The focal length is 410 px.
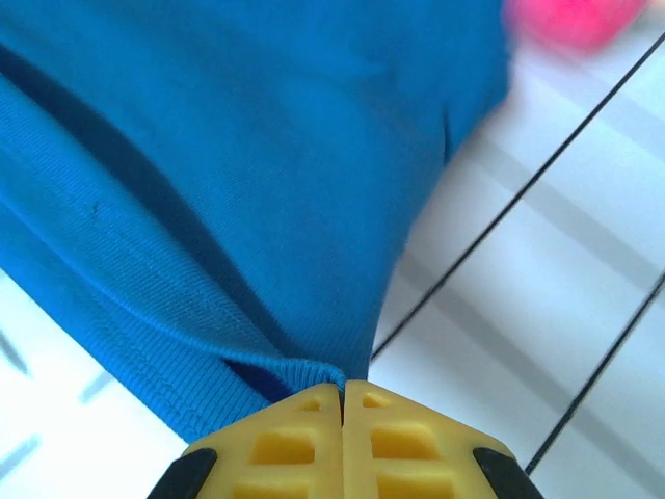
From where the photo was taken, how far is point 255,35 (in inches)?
10.62

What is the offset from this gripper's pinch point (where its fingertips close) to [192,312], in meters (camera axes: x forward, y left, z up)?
(0.046, 0.049, 0.015)

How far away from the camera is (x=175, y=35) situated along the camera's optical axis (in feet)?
0.85

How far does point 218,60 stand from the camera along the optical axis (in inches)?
10.04

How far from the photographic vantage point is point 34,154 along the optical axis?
17.5cm

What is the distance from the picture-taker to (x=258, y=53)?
10.35 inches

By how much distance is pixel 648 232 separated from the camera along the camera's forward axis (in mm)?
263

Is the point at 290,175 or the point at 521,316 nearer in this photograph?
the point at 290,175

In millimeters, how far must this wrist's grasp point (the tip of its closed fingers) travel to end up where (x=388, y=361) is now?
146

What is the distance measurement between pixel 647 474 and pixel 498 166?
0.636 ft

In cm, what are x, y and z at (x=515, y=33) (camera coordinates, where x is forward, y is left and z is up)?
(31.6, -14.3, 17.1)

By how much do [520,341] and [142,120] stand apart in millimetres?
249

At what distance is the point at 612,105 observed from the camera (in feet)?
0.97

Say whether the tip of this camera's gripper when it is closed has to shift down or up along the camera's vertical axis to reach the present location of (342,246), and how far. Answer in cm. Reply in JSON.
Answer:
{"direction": "up", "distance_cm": 3.8}

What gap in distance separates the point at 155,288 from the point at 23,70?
0.635ft

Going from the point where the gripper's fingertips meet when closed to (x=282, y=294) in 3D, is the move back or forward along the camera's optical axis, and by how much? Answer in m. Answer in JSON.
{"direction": "forward", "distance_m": 0.079}

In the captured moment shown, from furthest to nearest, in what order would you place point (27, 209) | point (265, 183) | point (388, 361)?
point (388, 361)
point (265, 183)
point (27, 209)

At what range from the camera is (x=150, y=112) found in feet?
0.75

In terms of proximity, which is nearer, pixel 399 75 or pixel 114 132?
pixel 114 132

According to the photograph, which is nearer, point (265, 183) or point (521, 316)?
point (265, 183)

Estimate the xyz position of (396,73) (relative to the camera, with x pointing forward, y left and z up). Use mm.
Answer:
(273, -43, 121)

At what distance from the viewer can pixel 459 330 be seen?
0.24 metres

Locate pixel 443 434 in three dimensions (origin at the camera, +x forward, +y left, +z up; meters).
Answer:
(0.067, -0.018, -0.029)

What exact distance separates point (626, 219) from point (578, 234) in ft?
0.12

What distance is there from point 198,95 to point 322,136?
0.08 metres

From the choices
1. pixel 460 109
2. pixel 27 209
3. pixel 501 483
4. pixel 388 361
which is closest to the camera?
pixel 501 483

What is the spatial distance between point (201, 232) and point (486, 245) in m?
0.17
